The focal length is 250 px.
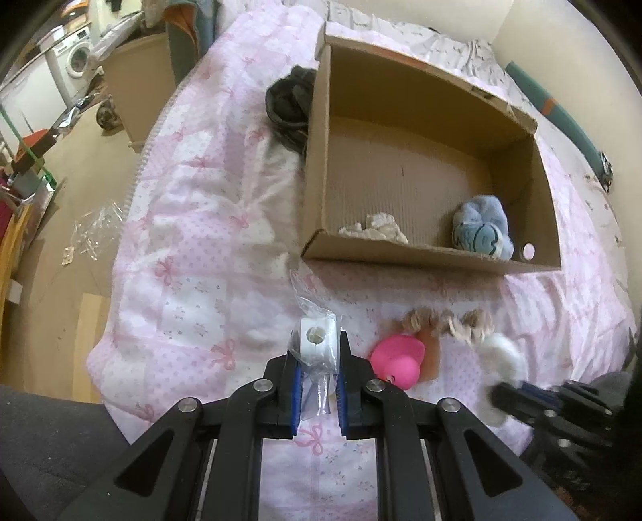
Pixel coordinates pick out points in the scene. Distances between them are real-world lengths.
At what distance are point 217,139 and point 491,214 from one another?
1.072ft

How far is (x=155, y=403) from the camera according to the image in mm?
141

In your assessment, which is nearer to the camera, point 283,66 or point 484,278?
point 484,278

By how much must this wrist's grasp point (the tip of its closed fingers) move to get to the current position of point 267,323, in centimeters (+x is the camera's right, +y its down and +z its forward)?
(-3.9, 0.5, 5.7)

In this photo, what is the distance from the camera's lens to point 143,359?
0.511ft

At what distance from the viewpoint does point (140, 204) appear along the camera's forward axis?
0.769 feet

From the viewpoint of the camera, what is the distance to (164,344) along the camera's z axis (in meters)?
0.17

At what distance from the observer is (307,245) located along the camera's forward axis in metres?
0.17

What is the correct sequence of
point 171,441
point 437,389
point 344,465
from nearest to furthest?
1. point 171,441
2. point 344,465
3. point 437,389

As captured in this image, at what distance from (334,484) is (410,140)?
14.55 inches

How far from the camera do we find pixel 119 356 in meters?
0.16

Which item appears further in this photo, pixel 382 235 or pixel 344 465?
pixel 382 235

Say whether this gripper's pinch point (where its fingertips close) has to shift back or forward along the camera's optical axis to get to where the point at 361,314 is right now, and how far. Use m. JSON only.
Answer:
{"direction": "forward", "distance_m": 0.074}

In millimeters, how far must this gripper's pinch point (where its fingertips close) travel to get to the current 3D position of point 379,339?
89

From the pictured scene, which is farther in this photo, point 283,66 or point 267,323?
point 283,66

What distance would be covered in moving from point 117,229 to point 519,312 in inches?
44.99

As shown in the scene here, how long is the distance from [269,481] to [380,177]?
303mm

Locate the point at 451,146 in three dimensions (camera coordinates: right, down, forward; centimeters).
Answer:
(18.7, -17.7, 27.7)

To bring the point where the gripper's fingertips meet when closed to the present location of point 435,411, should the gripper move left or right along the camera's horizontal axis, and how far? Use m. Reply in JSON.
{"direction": "right", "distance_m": 0.039}

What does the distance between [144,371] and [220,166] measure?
0.21m

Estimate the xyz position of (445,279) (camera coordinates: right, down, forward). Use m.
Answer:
(0.130, 0.007, 0.230)

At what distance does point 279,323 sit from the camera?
0.19 metres

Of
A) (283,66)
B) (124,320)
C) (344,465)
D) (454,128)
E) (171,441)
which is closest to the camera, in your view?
(171,441)

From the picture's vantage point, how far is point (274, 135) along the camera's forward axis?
271mm

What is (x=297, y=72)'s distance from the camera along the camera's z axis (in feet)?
0.77

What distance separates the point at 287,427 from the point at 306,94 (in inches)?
12.56

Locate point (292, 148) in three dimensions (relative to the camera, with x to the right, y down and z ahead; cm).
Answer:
(-3.1, -14.8, 26.8)
